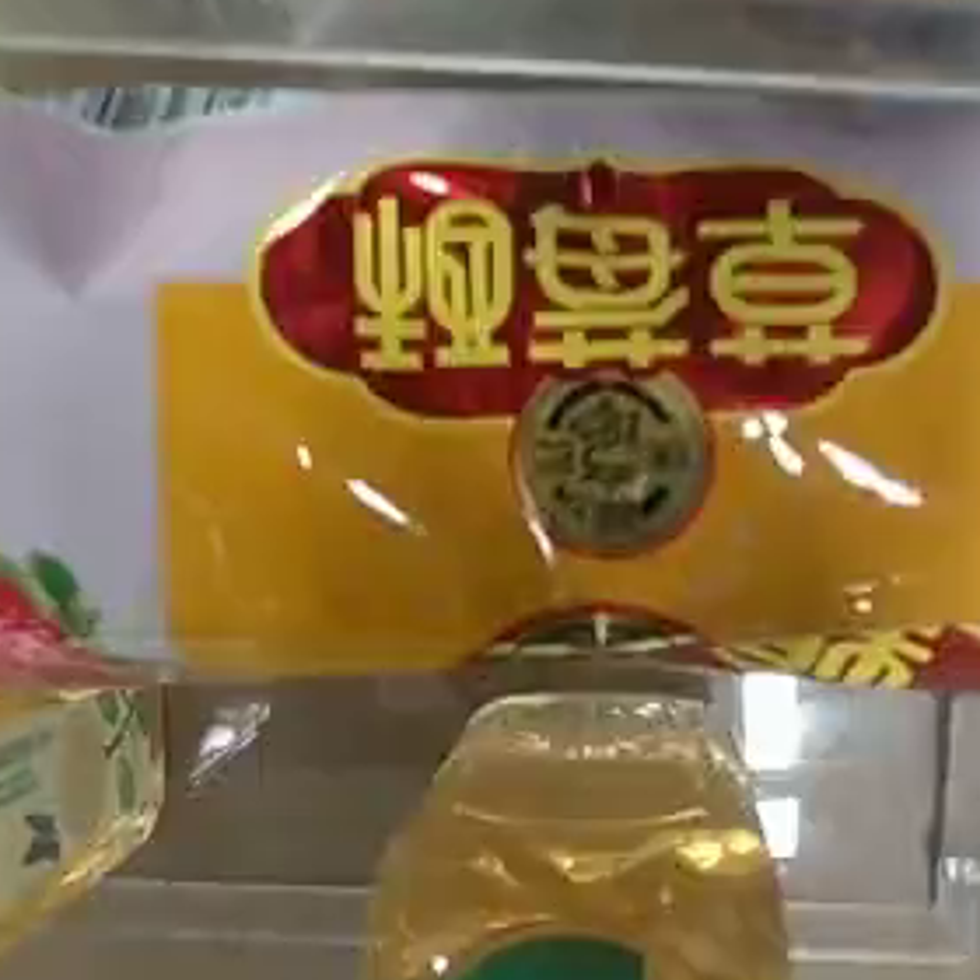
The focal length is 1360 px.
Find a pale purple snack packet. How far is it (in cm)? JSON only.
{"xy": [582, 393], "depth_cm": 12.4}
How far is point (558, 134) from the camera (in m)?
0.129
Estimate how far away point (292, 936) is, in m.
0.312
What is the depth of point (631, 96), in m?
0.132
